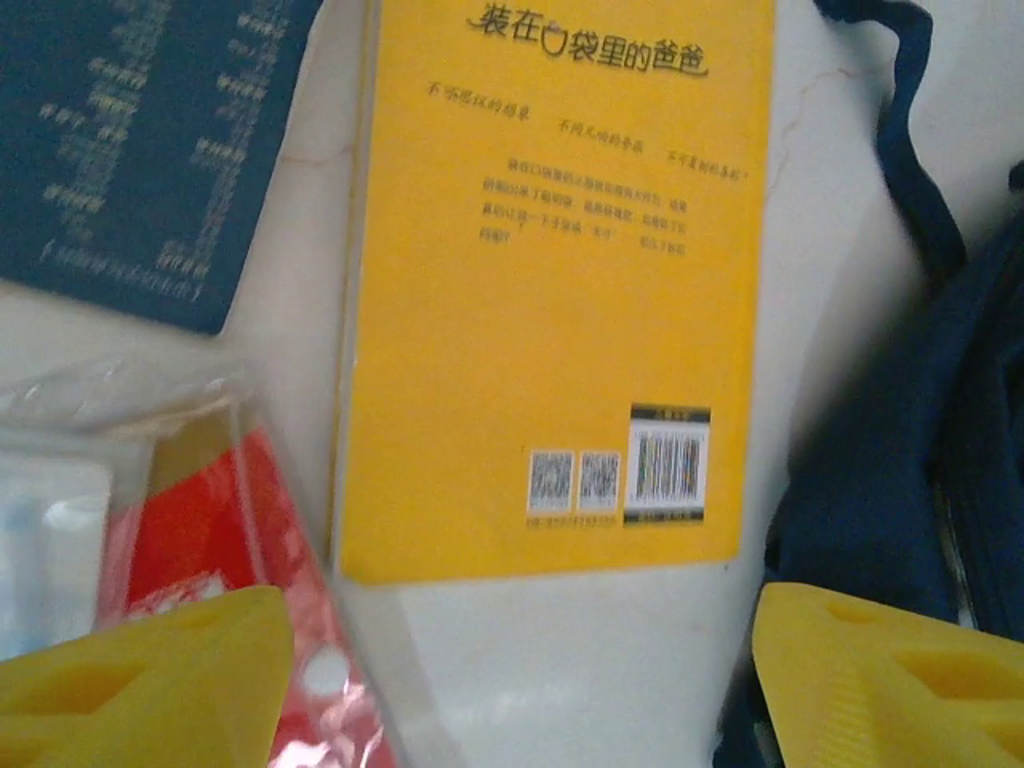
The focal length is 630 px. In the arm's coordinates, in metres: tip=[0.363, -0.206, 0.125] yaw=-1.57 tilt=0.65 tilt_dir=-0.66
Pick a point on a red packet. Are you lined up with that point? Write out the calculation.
Red packet: pixel (200, 536)
Where the gripper would land, going straight down: (396, 520)
Offset right in the image ≈ -0.048 m
Offset up in the image ≈ -0.001 m
Image right, in the arm's axes = (cos(yaw), sin(yaw)) = (cos(-1.57), sin(-1.57)) = (0.001, -1.000)
Image up, in the arm's axes = (-sin(yaw), cos(yaw)) = (1.000, 0.001)
Move = offset right × image right + offset up × image up = -0.048 × (0.001, -1.000) + (-0.001) × (1.000, 0.001) = (-0.001, 0.048) m
New position = tip + move = (0.363, -0.206) + (-0.001, 0.048) = (0.362, -0.158) m
Length of the move = √((-0.001)² + 0.048²) = 0.048 m
Lined up (within 0.02 m)? 0.048 ≥ 0.02, so no
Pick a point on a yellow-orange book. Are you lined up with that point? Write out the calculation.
Yellow-orange book: pixel (552, 272)
Where the gripper would land, going straight down: (396, 520)
Offset right in the image ≈ 0.047 m
Offset up in the image ≈ 0.070 m
Image right, in the arm's axes = (cos(yaw), sin(yaw)) = (cos(-1.57), sin(-1.57)) = (0.001, -1.000)
Image up, in the arm's axes = (-sin(yaw), cos(yaw)) = (1.000, 0.001)
Move = offset right × image right + offset up × image up = 0.047 × (0.001, -1.000) + 0.070 × (1.000, 0.001) = (0.070, -0.047) m
New position = tip + move = (0.363, -0.206) + (0.070, -0.047) = (0.433, -0.253) m
Length of the move = √(0.070² + (-0.047)²) = 0.084 m
Lined up (within 0.02 m)? 0.084 ≥ 0.02, so no
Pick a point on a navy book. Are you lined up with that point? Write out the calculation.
Navy book: pixel (146, 135)
Where the gripper would land, going straight down: (396, 520)
Offset right in the image ≈ -0.059 m
Offset up in the image ≈ 0.096 m
Image right, in the arm's axes = (cos(yaw), sin(yaw)) = (cos(-1.57), sin(-1.57)) = (0.001, -1.000)
Image up, in the arm's axes = (-sin(yaw), cos(yaw)) = (1.000, 0.001)
Move = offset right × image right + offset up × image up = -0.059 × (0.001, -1.000) + 0.096 × (1.000, 0.001) = (0.096, 0.059) m
New position = tip + move = (0.363, -0.206) + (0.096, 0.059) = (0.459, -0.147) m
Length of the move = √(0.096² + 0.059²) = 0.113 m
Lined up (within 0.02 m)? 0.113 ≥ 0.02, so no
